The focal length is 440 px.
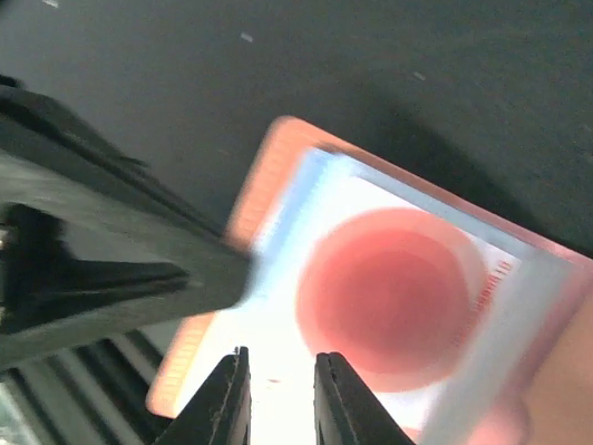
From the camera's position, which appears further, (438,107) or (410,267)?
(438,107)

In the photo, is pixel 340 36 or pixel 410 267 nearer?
pixel 410 267

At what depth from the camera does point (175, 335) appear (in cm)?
19.1

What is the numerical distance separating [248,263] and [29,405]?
7.89 inches

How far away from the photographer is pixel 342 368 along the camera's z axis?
82 millimetres

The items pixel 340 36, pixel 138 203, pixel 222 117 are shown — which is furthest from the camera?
pixel 222 117

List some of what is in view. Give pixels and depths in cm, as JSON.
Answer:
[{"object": "red disc", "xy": [386, 296], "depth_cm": 12.5}]

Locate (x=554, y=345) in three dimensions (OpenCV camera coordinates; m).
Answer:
(0.069, 0.033, 0.120)

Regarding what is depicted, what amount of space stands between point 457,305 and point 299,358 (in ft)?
0.159

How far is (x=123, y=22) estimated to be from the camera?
8.88 inches

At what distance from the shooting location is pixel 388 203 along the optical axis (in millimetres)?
120

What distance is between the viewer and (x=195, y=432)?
0.060 metres

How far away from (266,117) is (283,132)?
61 millimetres

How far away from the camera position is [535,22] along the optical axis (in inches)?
5.34

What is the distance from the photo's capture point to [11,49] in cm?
27.8

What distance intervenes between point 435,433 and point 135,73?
0.205 metres

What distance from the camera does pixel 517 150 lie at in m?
0.135

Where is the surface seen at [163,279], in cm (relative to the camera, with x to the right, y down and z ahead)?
(-3.8, 1.6, 12.1)
